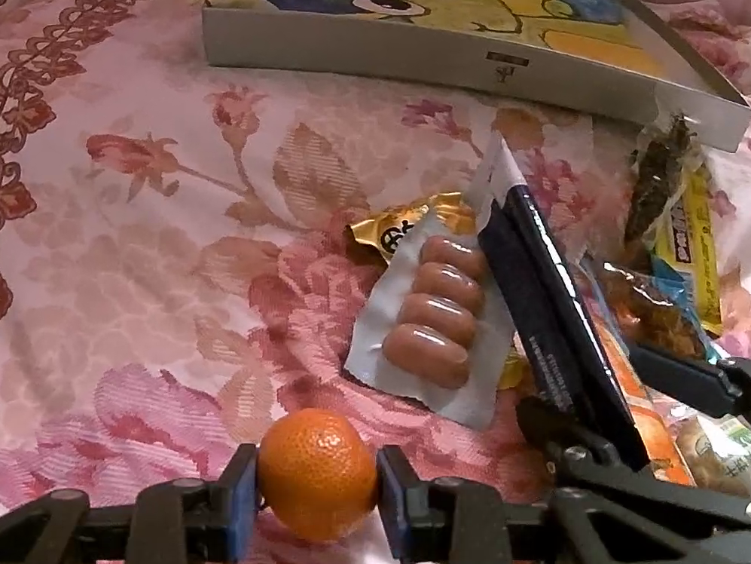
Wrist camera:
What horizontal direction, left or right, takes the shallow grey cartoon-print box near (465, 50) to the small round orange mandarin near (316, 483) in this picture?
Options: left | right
left
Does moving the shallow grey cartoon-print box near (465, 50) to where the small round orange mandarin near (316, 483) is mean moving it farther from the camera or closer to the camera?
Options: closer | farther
closer
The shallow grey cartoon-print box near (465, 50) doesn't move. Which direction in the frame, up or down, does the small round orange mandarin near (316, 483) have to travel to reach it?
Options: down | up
up
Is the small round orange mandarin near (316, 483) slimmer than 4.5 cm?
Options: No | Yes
Yes
